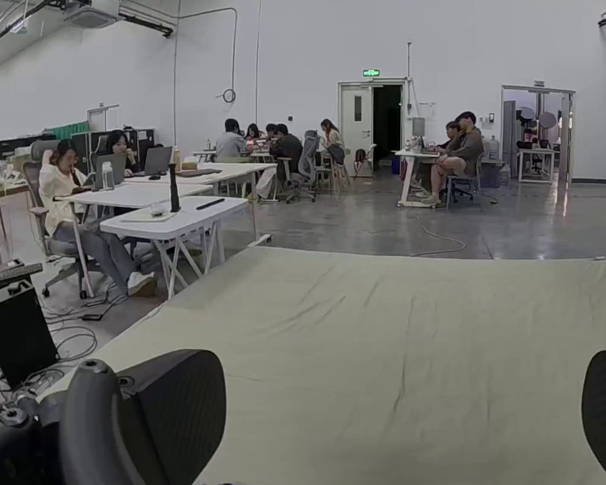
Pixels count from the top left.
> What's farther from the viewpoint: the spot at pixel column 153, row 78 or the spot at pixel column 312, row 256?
the spot at pixel column 153, row 78
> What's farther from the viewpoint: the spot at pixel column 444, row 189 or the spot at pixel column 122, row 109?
the spot at pixel column 122, row 109
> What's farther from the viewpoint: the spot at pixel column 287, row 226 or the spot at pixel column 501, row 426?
the spot at pixel column 287, row 226
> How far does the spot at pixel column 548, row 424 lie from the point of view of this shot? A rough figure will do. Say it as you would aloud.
fifty-one centimetres
